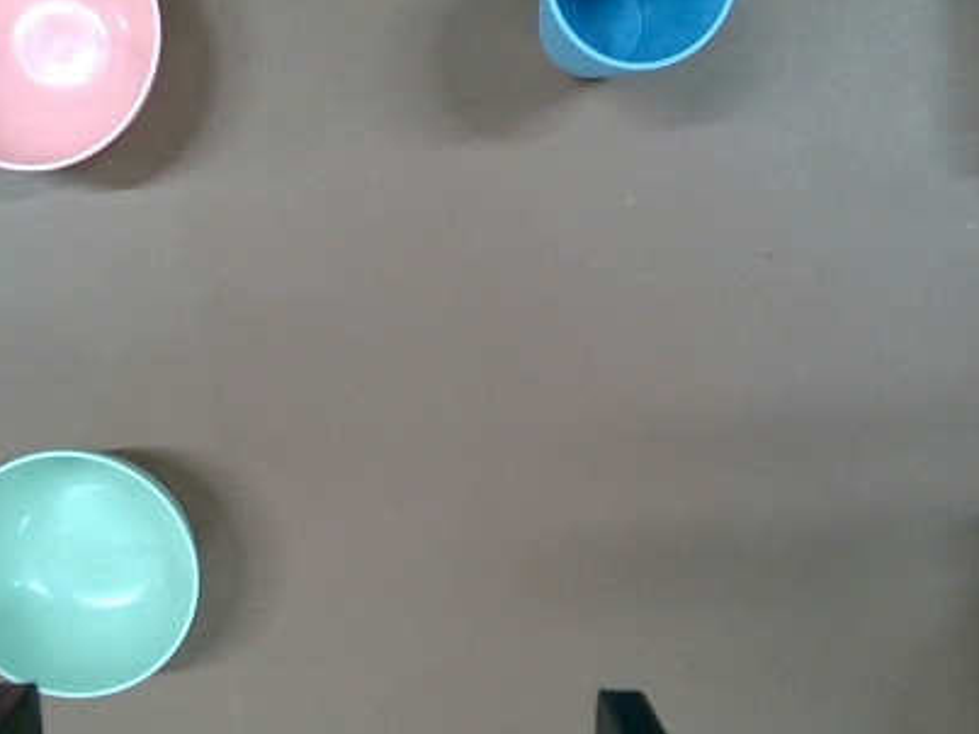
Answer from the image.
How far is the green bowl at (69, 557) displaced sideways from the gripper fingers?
17.0 centimeters to the left.

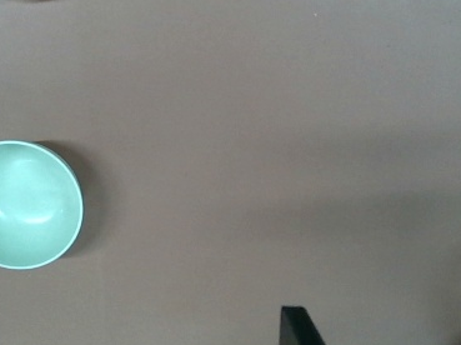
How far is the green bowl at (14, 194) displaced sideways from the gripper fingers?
16.1 centimeters to the left.

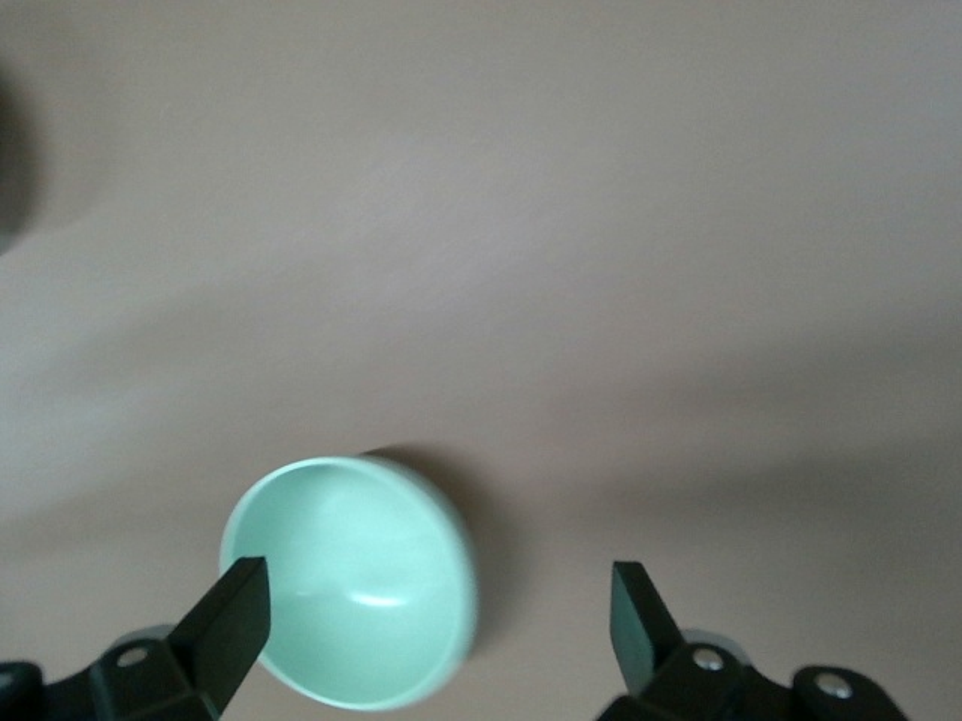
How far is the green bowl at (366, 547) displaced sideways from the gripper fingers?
5.6 centimeters to the left.

